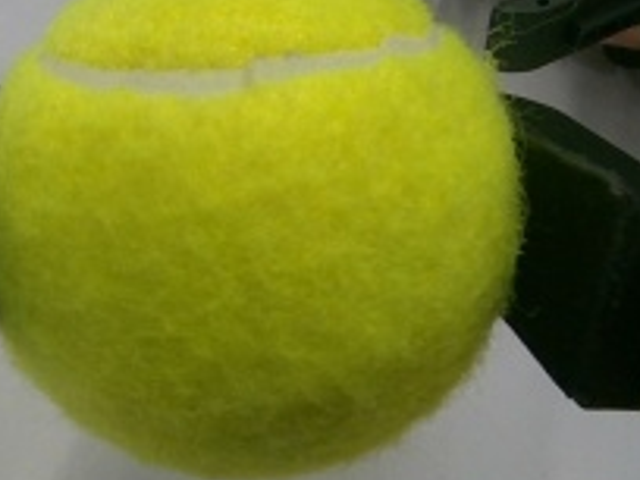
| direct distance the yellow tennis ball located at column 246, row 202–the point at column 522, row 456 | 0.170 metres. |
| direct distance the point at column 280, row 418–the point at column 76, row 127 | 0.038 metres. |
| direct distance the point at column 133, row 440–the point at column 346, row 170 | 0.041 metres. |
